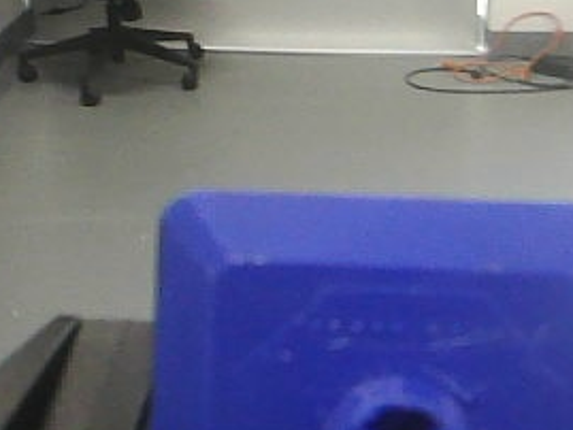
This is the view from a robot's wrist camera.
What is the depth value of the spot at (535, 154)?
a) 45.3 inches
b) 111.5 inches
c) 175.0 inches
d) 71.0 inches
b
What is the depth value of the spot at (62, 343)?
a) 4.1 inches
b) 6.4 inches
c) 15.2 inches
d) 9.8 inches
a
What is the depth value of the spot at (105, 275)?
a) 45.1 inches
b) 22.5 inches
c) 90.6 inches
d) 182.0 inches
c
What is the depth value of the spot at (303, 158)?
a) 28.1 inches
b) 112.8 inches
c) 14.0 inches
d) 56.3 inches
b
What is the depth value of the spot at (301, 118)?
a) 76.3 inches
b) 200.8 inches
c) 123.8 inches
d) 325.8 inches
c
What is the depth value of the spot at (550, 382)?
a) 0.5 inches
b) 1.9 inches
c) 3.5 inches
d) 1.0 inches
c
